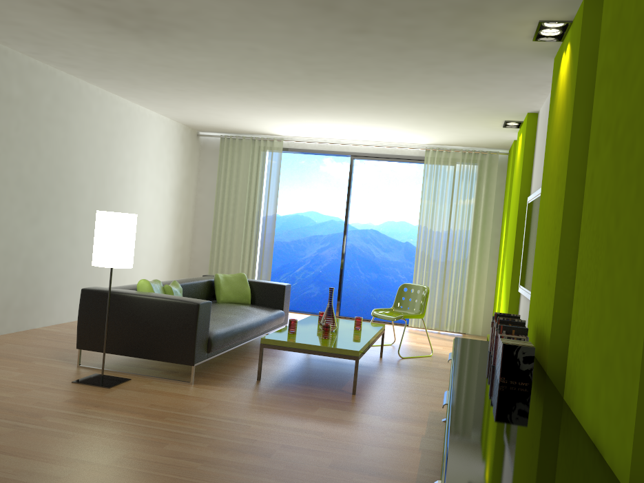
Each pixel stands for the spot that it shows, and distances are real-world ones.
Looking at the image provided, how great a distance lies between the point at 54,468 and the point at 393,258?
12.6 m

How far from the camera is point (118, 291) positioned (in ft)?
15.7

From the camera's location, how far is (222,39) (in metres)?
4.69

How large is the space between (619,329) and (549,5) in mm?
2238

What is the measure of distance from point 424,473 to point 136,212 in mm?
5771

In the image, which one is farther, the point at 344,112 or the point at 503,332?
the point at 344,112

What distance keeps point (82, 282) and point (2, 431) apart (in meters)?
3.81

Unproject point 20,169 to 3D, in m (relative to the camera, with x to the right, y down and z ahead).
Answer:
(-2.86, -0.68, 5.82)

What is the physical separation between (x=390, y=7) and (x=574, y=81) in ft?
3.84

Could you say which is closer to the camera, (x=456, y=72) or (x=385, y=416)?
(x=385, y=416)

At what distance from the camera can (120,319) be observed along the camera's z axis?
473 cm

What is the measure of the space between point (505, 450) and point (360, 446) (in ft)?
5.70

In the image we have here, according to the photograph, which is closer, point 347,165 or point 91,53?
point 91,53

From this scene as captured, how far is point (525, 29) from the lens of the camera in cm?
387

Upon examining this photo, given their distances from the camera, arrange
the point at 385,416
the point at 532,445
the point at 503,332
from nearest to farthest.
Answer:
the point at 532,445 < the point at 503,332 < the point at 385,416

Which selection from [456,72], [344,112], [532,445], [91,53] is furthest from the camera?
[344,112]

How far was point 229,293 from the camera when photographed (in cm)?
670

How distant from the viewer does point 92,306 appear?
15.7 feet

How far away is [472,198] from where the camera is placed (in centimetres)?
858

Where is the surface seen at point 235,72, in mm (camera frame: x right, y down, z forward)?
(-801, -1558, 5661)

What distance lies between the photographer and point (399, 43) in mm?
4388

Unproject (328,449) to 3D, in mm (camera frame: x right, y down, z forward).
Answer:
(40, 1191, 3488)

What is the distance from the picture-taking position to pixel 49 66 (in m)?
6.09
